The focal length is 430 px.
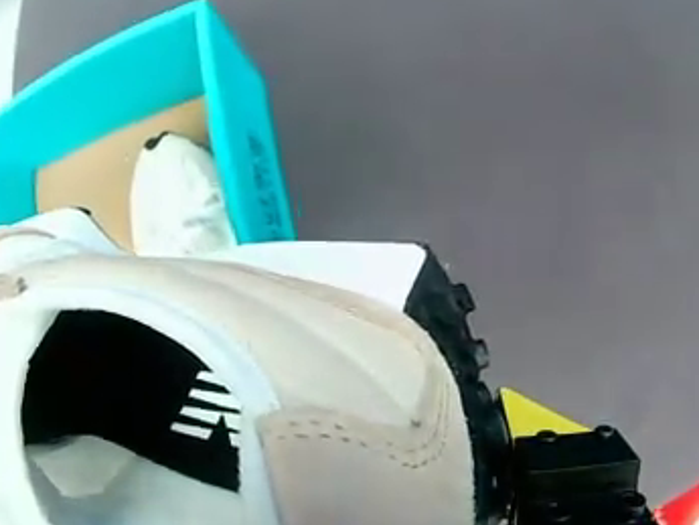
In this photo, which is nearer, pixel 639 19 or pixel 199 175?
pixel 199 175

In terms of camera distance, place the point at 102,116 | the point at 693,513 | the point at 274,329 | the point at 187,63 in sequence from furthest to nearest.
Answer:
the point at 693,513 → the point at 102,116 → the point at 187,63 → the point at 274,329

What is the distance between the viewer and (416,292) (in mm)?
112

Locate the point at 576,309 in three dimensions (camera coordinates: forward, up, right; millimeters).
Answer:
(359, -47, 209)

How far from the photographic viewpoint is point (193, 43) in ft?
0.87

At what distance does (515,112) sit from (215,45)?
0.26 meters

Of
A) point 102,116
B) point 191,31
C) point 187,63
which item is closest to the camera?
point 191,31

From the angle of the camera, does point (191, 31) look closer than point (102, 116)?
Yes

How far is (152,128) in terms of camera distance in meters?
0.37

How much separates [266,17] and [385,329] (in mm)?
378

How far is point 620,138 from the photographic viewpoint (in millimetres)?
345

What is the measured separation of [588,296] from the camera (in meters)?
0.36

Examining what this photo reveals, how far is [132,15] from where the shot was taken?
1.200 feet

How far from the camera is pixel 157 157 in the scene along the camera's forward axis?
305 mm

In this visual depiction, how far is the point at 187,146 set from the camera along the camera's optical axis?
0.31 metres

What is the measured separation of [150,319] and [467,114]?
340mm

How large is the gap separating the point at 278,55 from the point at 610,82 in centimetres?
32.8

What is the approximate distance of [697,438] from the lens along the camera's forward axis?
1.178 feet

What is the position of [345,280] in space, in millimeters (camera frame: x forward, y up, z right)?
(111, -5, -1)

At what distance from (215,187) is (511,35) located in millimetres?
299

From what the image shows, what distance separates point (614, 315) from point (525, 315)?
3.81 inches

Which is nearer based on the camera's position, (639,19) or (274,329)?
(274,329)

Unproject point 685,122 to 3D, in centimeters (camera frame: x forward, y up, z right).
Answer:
(33.7, 14.9, 35.4)
